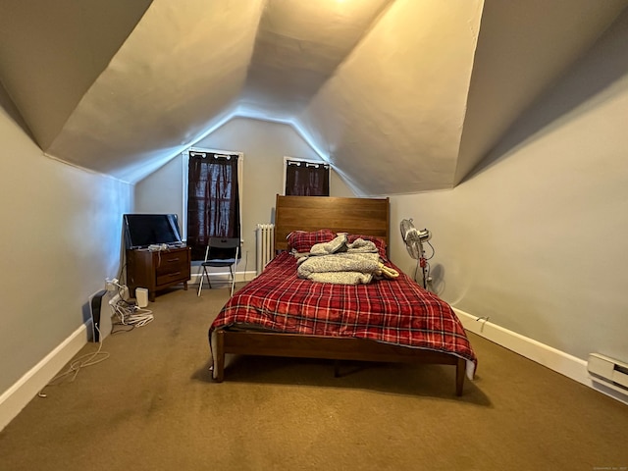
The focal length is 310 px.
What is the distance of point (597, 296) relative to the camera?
186cm

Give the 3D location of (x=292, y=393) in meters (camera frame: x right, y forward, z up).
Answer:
(-0.12, 1.78, -0.91)

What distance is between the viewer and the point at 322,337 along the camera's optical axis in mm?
1846

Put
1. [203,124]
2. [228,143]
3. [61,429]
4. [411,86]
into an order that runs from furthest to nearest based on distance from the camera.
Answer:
[228,143]
[203,124]
[411,86]
[61,429]

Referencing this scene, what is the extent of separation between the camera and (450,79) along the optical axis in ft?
6.78

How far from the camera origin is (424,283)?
319cm

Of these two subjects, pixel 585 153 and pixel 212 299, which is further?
pixel 212 299

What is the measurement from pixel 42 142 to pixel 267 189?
2982 mm

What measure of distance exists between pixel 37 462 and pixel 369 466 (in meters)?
1.34

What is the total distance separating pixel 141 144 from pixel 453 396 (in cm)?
311

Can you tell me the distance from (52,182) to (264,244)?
2660mm

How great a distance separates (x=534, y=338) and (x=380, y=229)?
2089 mm

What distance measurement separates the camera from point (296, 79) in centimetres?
320

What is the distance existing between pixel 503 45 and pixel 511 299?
1.77 metres

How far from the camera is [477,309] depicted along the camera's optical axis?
108 inches

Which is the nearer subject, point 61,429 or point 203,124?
point 61,429

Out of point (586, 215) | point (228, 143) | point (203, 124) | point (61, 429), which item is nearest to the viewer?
point (61, 429)

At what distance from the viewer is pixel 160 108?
7.90 ft

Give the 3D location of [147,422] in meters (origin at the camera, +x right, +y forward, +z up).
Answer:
(-0.81, 1.50, -0.91)

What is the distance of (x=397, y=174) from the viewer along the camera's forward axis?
11.6ft

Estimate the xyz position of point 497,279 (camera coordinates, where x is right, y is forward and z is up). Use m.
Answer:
(1.51, 2.54, -0.36)

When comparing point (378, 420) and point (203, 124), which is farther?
point (203, 124)

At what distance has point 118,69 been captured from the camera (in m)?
1.58
